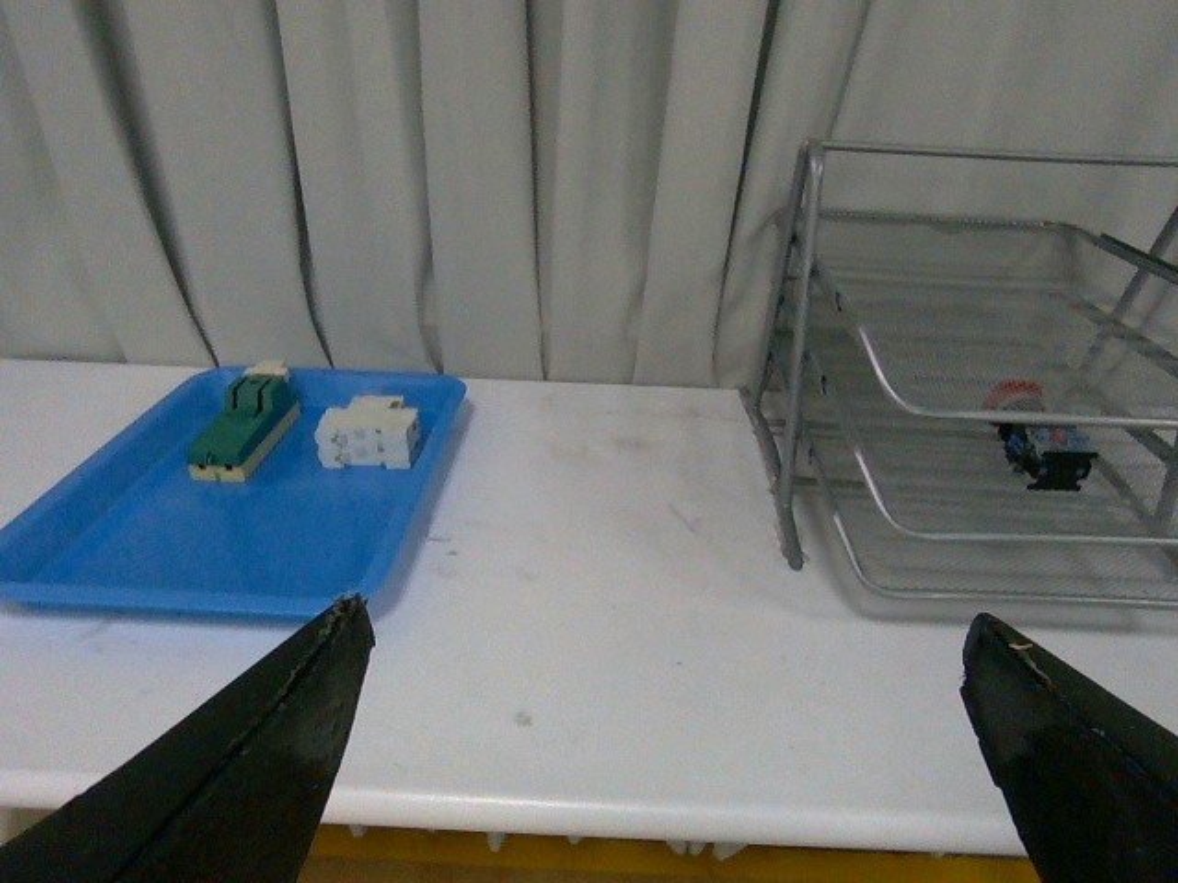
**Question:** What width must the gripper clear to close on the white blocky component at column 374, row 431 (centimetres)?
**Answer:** 8 cm or so.

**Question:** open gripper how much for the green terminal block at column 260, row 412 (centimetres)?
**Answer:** 5 cm or so.

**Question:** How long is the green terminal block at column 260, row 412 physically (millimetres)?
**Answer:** About 115 mm, I think.

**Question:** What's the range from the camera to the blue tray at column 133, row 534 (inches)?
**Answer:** The camera is 21 in from the blue tray at column 133, row 534.

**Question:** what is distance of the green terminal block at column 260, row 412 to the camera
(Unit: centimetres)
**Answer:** 61 cm.

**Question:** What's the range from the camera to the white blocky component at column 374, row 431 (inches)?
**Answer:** That's 23 in.

